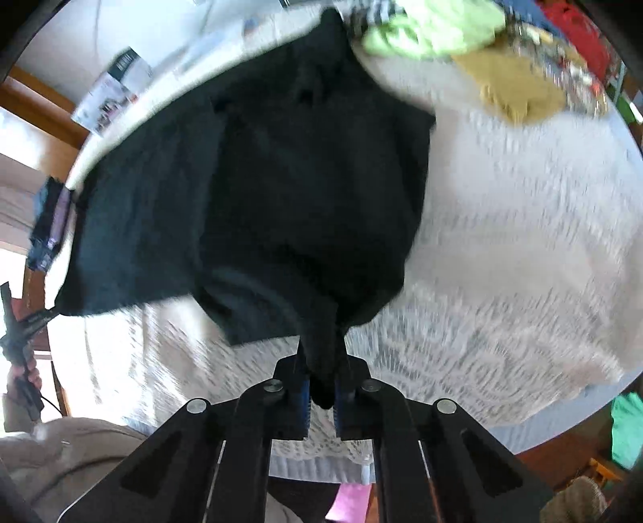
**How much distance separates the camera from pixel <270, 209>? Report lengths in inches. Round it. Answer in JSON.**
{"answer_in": 7}

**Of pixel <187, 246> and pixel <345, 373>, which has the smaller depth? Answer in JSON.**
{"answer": "pixel <345, 373>"}

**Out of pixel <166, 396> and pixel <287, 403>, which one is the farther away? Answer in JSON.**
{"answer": "pixel <166, 396>"}

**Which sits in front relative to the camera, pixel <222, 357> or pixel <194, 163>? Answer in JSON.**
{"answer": "pixel <222, 357>"}

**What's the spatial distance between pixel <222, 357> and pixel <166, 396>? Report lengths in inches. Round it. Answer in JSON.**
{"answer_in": 4}

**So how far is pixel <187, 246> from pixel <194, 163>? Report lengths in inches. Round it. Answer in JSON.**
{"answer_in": 4}

